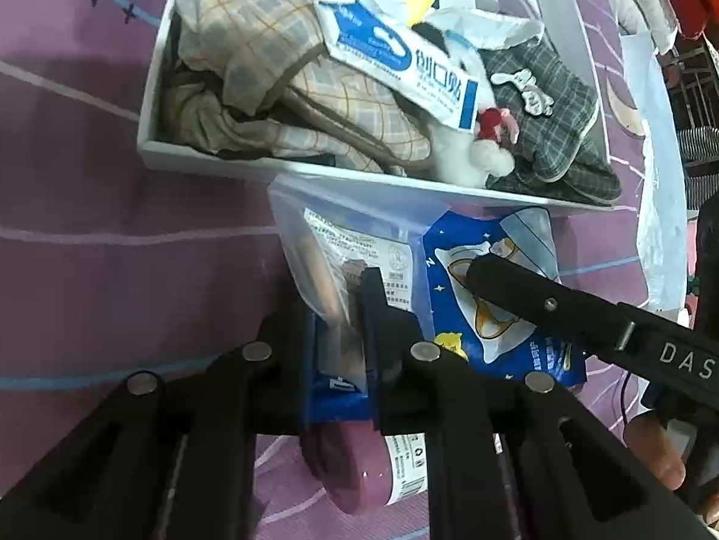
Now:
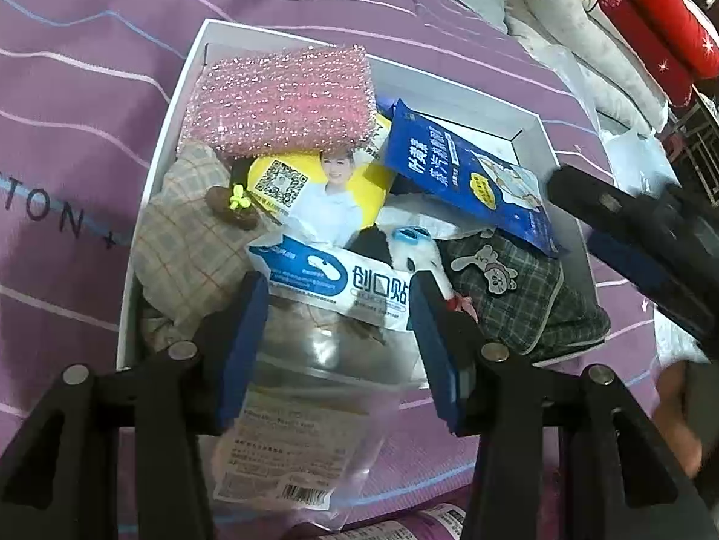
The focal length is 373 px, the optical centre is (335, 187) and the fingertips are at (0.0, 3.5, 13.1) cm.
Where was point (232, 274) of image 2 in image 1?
[295, 27]
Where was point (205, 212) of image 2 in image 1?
out of view
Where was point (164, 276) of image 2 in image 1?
[220, 14]
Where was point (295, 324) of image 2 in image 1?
[355, 96]
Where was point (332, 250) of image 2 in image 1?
[397, 27]
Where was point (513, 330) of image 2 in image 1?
[547, 151]
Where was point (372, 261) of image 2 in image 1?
[434, 49]
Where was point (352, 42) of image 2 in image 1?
out of view
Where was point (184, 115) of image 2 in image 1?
out of view
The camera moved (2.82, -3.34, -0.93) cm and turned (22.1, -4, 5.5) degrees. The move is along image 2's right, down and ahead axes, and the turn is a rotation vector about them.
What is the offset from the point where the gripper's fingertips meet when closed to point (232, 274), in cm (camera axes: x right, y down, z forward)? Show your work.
Same point in image 1: (295, 27)
Lens distortion: too large to triangulate
Depth by eye ≈ 12.1 cm
Right of the camera ≈ -3.5 cm
Down from the camera ≈ 3.0 cm
Offset = (right, down, depth) - fingertips = (-3.5, 3.0, 12.1) - (0.0, 3.5, 13.1) = (-3.5, -0.5, -1.0) cm
If I closed now, would that point be between the fingertips? maybe
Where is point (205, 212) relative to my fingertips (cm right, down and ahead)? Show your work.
Same point in image 1: out of view, so can't triangulate
Depth by eye ≈ 13.2 cm
Right of the camera ≈ -4.8 cm
Down from the camera ≈ 0.9 cm
Offset = (right, down, depth) - fingertips = (-4.8, 0.9, 13.2) - (0.0, 3.5, 13.1) = (-4.8, -2.6, 0.1) cm
If I closed now, would that point be between the fingertips? no
